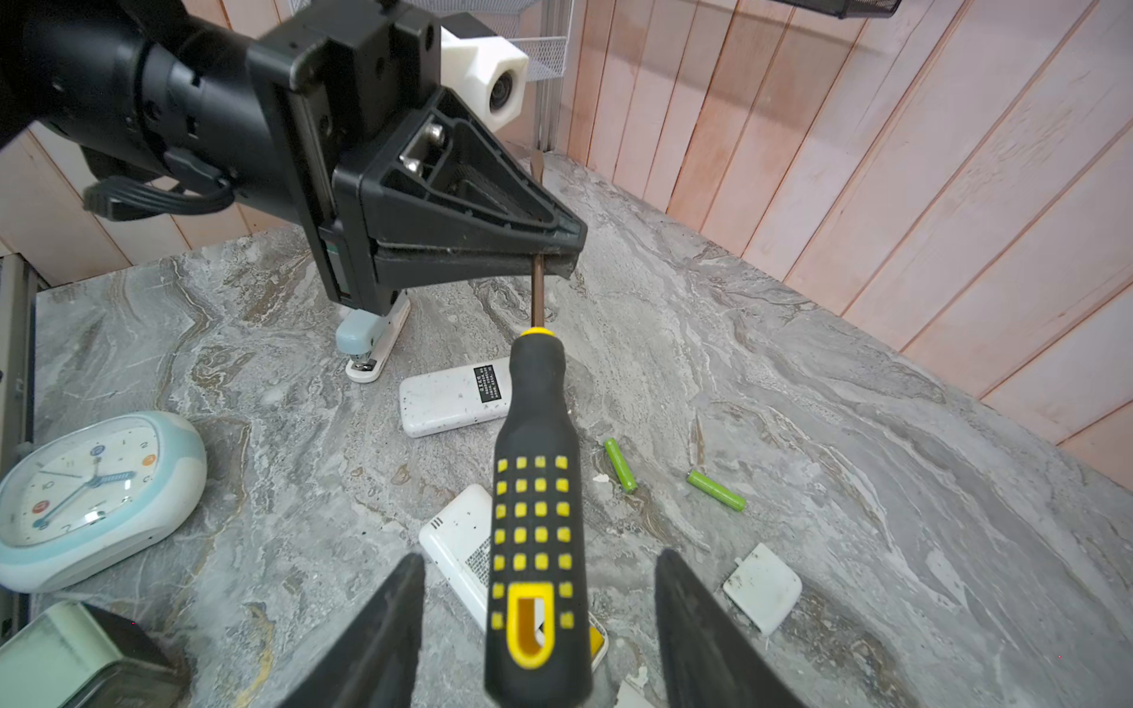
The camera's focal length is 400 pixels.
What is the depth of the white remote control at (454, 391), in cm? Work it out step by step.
Physical size ≈ 5.1 cm
Opposite edges: (450, 369), (462, 426)
Apparent size = √((462 − 450)² + (426 − 369)²) = 58 px
Distance = focal length × physical size / apparent size = 400 × 5.1 / 58 = 35.2 cm
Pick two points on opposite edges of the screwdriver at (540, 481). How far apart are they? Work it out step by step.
Physical size ≈ 2.3 cm
Opposite edges: (493, 481), (580, 481)
Apparent size = 580 − 493 = 87 px
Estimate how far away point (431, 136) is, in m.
0.150
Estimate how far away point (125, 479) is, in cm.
25.1
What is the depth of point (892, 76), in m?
0.391
